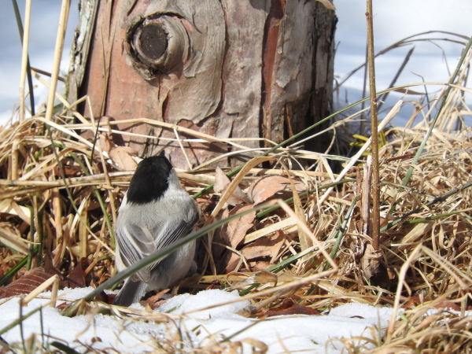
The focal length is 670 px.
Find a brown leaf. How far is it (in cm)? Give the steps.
Location: (232, 237)
Edges: (219, 267), (245, 205)
Size in the image = √((245 - 219)² + (267 - 205)²) = 67 px
Physical size ≈ 4.6 cm
Distance from the camera = focal length × physical size / size in the image = 670 × 4.6 / 67 = 46.0 cm
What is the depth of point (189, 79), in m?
0.490
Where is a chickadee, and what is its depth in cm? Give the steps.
Location: (154, 228)
Edges: (138, 300), (164, 157)
Size in the image = √((164 - 138)² + (300 - 157)²) = 145 px
Physical size ≈ 9.6 cm
Distance from the camera = focal length × physical size / size in the image = 670 × 9.6 / 145 = 44.4 cm
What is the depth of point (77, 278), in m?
0.446
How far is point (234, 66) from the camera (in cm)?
49.1
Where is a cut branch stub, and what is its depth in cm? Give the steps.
Location: (156, 45)
Edges: (133, 66), (182, 23)
Size in the image = √((182 - 133)² + (66 - 23)²) = 65 px
Physical size ≈ 4.6 cm
Distance from the camera = focal length × physical size / size in the image = 670 × 4.6 / 65 = 47.4 cm
